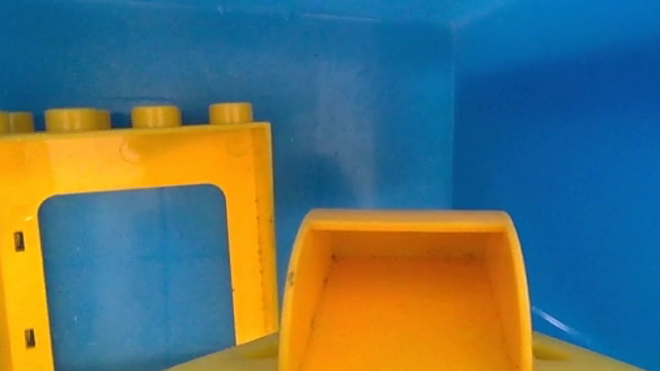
On screen, must the orange-yellow curved brick located at (404, 335) move down or up to reach the yellow frame brick located at (144, 178)? Answer: up
Okay, so there's the orange-yellow curved brick located at (404, 335). Is the yellow frame brick located at (144, 178) farther from the camera than that, or closer? Answer: farther
To bring the yellow frame brick located at (144, 178) to the orange-yellow curved brick located at (404, 335), is the motion to the right or to the left in the image? Answer: right
